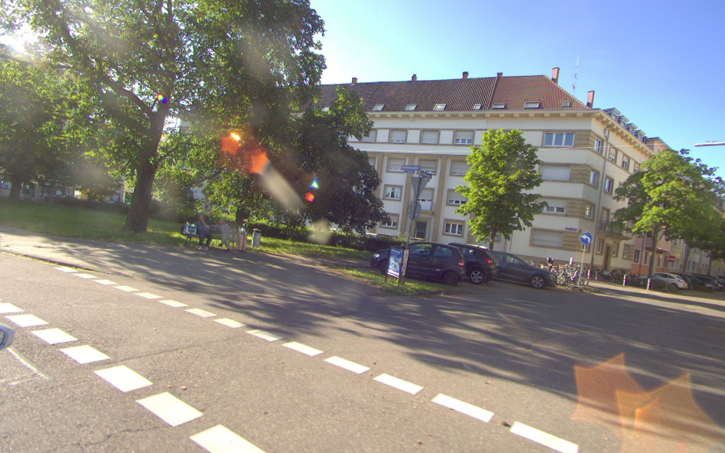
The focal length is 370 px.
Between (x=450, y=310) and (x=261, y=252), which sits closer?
(x=450, y=310)

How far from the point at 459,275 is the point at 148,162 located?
45.0ft

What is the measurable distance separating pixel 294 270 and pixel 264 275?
4.91 feet

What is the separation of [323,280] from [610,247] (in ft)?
132

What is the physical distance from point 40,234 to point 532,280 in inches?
766

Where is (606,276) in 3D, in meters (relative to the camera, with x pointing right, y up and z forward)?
(21.48, -3.37, 32.95)

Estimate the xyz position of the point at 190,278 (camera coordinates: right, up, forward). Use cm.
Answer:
(-408, -95, 878)

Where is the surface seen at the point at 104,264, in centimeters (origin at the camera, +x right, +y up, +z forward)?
(-609, -63, 873)

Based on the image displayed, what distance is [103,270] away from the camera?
822 centimetres

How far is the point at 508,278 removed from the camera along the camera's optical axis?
1824cm

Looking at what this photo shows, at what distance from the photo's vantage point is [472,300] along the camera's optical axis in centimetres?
1127

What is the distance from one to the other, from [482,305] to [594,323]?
275 cm

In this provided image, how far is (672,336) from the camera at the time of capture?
9.21 m

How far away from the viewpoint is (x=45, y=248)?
32.4 ft

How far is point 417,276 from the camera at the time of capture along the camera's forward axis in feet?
51.2

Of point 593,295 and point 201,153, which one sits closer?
point 593,295

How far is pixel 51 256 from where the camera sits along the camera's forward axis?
28.6ft

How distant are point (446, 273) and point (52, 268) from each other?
11305 millimetres

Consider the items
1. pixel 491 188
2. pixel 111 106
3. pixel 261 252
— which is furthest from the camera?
pixel 491 188

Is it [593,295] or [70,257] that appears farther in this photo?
[593,295]

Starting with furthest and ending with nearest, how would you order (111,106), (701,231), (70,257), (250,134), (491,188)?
(701,231) → (491,188) → (250,134) → (111,106) → (70,257)

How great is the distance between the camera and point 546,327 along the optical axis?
8057 mm

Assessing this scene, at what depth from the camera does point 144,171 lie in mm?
15940
